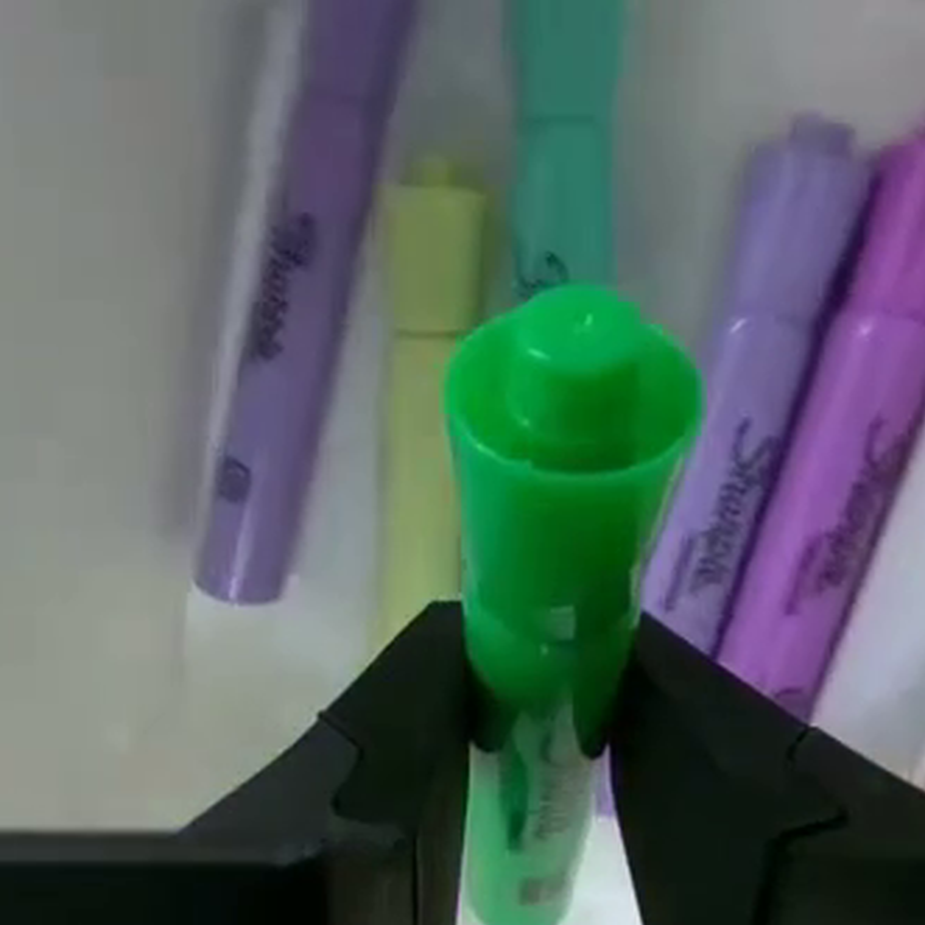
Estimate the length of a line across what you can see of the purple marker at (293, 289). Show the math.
Real size: about 1.6 cm
Edge pixels: (258, 282), (348, 300)
Apparent size = sqrt((348 - 258)^2 + (300 - 282)^2) = 92 px
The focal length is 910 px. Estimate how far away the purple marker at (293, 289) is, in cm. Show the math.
Depth = focal length * real size / apparent size = 910 * 1.6 / 92 = 15.8 cm
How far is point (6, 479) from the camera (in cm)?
12.9
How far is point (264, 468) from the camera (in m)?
0.161
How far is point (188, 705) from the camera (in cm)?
18.6
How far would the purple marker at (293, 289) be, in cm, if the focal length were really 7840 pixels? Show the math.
Depth = focal length * real size / apparent size = 7840 * 1.6 / 92 = 136.3 cm
